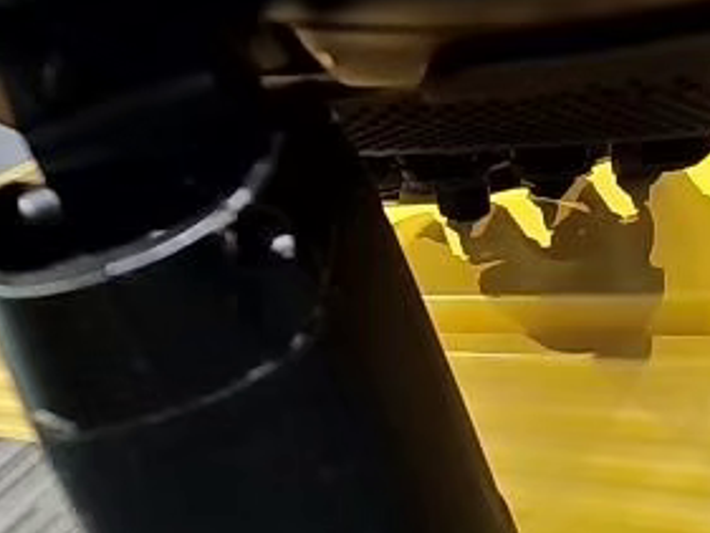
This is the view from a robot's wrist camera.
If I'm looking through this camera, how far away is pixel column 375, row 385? 6.2 cm
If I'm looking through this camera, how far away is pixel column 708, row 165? 19.0 cm
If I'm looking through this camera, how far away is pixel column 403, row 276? 6.6 cm
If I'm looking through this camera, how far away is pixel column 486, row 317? 17.7 cm
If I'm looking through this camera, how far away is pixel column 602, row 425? 15.6 cm
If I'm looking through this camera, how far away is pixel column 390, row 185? 9.6 cm
